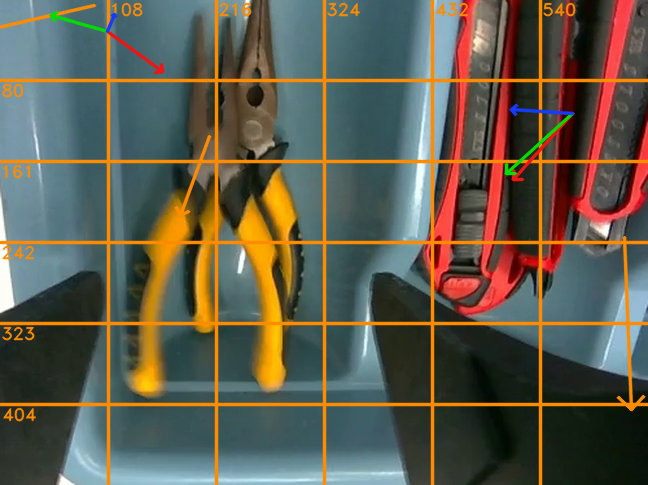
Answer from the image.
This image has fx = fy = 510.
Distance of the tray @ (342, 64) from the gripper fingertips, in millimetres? 123
